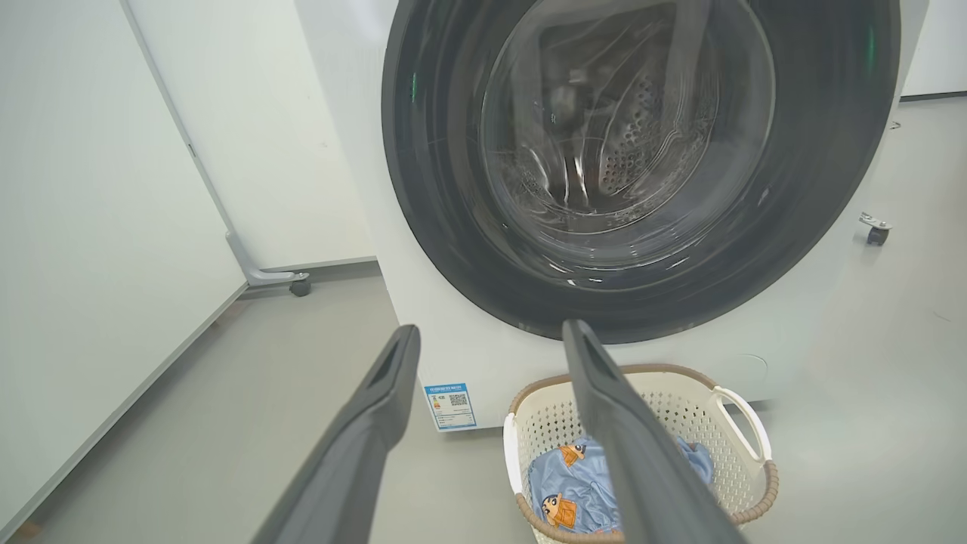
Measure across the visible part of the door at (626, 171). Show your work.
Actual size ≈ 46.8 cm
Edges: (389, 171), (866, 171)
Apparent size = 866 − 389 = 477 px
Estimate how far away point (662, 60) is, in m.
0.377
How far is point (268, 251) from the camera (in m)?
1.090
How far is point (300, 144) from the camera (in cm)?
92.8
